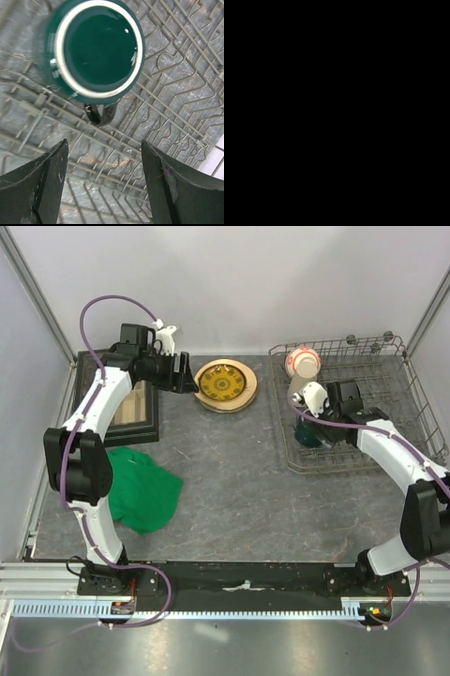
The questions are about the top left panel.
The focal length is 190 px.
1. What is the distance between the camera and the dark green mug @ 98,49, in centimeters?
14.0 cm
